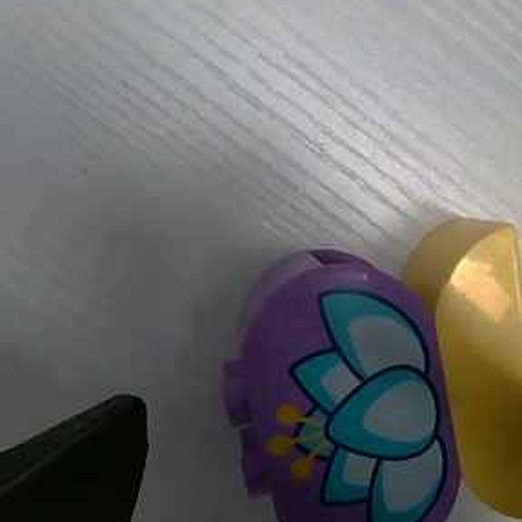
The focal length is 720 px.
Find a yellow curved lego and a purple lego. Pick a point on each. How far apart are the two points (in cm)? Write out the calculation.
Yellow curved lego: at (464, 271), depth ≈ 14.0 cm
Purple lego: at (335, 391), depth ≈ 12.3 cm
Gap in the image plane ≈ 3.3 cm
Depth gap = 14.0 - 12.3 = 1.7 cm
Total distance = √(gap in the image plane² + depth gap²) = √(3.3² + 1.7²) = 3.7 cm
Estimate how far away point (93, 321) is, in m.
0.159
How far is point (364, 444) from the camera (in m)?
0.125
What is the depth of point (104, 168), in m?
0.153
